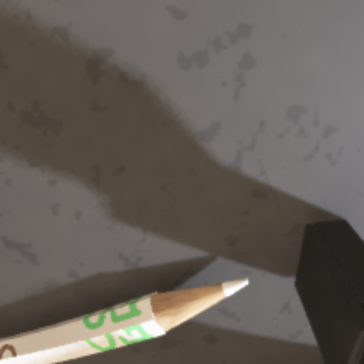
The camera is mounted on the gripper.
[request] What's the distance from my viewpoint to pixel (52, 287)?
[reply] about 0.10 meters
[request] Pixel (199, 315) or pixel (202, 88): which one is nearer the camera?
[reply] pixel (202, 88)
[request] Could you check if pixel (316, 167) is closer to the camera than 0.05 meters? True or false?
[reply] false
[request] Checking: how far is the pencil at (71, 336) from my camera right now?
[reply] about 0.10 meters
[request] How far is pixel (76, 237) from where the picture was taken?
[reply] about 0.09 meters
